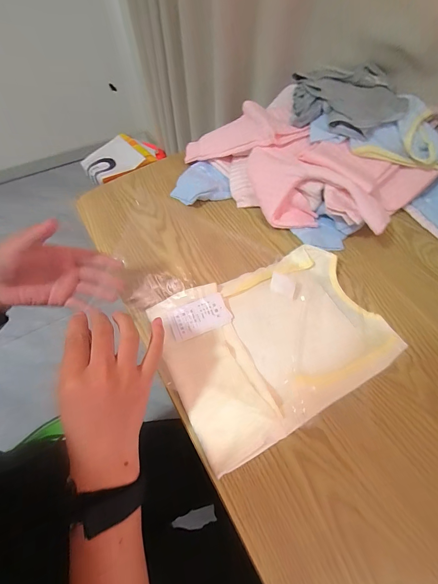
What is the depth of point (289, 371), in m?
0.345
